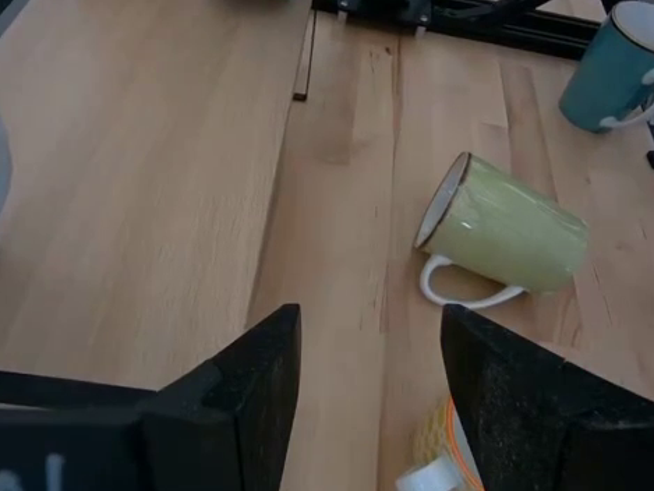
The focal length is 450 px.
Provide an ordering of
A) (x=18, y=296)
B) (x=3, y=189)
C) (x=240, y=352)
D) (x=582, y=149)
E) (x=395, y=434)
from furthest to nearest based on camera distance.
(x=582, y=149) > (x=395, y=434) > (x=18, y=296) > (x=3, y=189) > (x=240, y=352)

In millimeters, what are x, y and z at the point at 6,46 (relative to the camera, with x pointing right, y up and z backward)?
(-205, 127, -293)

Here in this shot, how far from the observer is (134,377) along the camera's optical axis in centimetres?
19.8

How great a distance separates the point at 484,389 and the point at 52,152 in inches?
10.37

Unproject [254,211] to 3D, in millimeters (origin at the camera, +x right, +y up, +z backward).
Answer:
(-40, 19, -252)

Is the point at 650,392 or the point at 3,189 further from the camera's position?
the point at 650,392

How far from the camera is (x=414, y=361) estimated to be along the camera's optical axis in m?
0.371

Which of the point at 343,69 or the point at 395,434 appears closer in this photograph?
the point at 395,434

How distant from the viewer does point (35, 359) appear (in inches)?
7.74

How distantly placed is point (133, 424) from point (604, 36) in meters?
0.603

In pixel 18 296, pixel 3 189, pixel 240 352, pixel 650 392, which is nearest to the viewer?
pixel 240 352

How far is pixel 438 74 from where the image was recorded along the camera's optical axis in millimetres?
573

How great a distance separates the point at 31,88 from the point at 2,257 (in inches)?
4.70

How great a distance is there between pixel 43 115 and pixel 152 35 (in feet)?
0.316

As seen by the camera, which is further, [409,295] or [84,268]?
[409,295]

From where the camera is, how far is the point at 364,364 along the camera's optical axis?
36.5 cm

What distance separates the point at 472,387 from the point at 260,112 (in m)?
0.246

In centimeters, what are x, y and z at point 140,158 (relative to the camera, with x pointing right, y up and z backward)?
(-10.7, 5.0, -26.1)

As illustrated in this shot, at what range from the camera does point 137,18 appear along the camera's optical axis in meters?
0.325

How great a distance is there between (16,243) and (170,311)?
8.6 cm

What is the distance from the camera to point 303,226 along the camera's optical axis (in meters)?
0.427

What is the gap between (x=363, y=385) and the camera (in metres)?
0.356

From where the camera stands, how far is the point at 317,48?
0.571 metres
